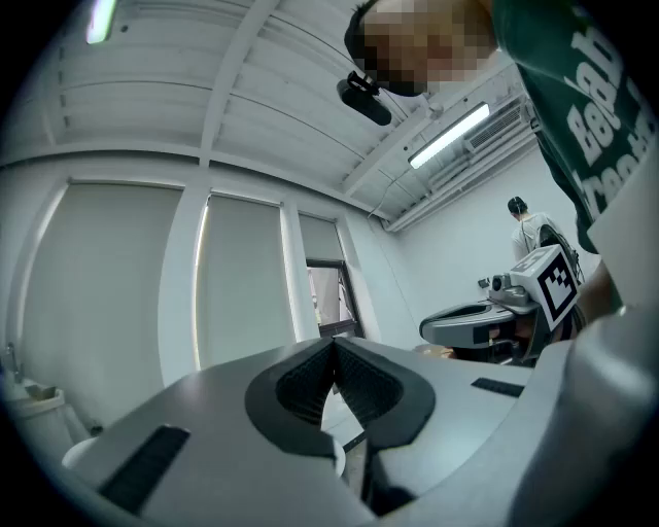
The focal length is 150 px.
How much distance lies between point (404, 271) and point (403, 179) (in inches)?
57.41

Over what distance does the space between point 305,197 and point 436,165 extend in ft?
6.514

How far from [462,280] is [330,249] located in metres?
2.112

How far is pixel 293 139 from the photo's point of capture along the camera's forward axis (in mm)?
1259

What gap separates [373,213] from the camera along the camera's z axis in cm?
243.0

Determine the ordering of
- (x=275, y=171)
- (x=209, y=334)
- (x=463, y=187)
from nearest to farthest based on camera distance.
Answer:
1. (x=209, y=334)
2. (x=275, y=171)
3. (x=463, y=187)

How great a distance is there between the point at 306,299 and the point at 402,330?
1.354 m

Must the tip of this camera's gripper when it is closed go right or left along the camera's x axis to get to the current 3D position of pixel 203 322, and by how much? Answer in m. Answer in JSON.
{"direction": "left", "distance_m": 0.872}

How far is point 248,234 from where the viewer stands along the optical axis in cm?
132.1

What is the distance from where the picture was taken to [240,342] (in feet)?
3.116

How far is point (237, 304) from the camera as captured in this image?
104.6 cm

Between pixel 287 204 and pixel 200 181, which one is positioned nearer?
pixel 200 181

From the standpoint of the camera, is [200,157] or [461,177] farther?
[461,177]

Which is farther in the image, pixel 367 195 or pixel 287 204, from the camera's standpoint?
pixel 367 195

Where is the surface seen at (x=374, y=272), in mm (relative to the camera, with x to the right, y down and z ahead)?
(550, 114, 1925)

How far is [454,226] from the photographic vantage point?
2132 millimetres

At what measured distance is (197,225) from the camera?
931 mm

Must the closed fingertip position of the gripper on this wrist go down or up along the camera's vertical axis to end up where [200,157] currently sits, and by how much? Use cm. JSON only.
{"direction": "up", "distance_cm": 96.4}

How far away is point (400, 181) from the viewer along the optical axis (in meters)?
2.091

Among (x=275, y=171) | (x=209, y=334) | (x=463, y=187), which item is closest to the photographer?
(x=209, y=334)

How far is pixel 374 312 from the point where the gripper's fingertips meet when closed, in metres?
1.656

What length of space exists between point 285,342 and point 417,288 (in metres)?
2.329

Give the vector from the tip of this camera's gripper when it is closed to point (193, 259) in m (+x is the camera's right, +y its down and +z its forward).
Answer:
(-0.937, -0.076, 0.739)

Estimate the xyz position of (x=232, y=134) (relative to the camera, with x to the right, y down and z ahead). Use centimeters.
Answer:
(-88.4, -116.0, 101.5)

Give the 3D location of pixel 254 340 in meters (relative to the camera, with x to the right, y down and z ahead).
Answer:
(-0.563, 0.572, 1.018)

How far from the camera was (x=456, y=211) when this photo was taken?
2.108 m

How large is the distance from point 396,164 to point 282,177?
4.851 ft
